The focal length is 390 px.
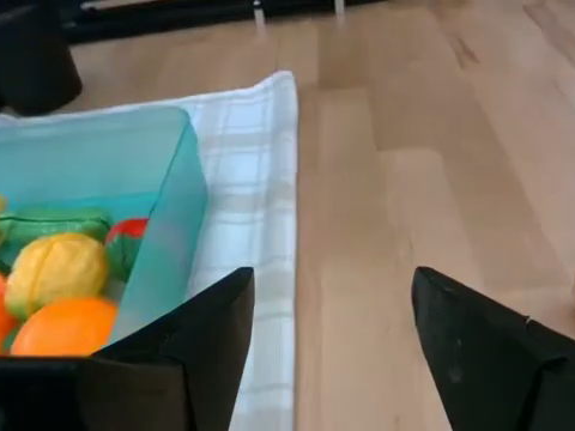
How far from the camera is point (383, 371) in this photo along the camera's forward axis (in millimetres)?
195

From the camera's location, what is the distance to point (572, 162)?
0.890ft

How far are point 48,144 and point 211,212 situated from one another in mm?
132

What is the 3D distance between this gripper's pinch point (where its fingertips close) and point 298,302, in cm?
12.5

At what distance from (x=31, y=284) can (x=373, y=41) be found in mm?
405

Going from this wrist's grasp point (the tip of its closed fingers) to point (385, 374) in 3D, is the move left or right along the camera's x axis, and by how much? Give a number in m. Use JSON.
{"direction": "right", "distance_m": 0.037}

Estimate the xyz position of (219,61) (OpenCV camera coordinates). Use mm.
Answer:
(-80, -182, 463)

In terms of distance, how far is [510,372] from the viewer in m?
0.062

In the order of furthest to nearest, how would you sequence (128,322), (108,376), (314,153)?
(314,153) > (128,322) > (108,376)

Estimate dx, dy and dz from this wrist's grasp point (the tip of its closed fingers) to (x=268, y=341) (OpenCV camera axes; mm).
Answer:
(-22, 48, 99)

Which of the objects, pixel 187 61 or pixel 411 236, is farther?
pixel 187 61

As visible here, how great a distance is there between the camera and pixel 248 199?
28.8 centimetres

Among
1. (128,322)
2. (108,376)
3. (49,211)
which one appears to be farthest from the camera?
(49,211)

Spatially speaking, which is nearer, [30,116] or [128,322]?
[128,322]

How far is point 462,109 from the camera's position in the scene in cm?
33.1

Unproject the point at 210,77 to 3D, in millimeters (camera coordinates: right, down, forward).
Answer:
(-87, -155, 438)

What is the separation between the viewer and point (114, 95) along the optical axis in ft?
1.465

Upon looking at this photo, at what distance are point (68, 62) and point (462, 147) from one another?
0.431 meters

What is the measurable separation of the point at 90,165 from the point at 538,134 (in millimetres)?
347

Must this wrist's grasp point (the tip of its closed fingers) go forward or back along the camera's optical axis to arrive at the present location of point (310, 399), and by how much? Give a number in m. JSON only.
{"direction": "forward", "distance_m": 0.083}

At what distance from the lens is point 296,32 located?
0.483 meters

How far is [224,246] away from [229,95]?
0.637ft

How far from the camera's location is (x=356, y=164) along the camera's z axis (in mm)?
304

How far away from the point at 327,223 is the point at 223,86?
0.230 meters

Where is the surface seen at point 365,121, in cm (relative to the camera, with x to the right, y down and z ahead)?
(6.9, -8.2, 34.0)

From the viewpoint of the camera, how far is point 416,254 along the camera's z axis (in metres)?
0.240

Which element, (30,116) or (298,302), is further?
(30,116)
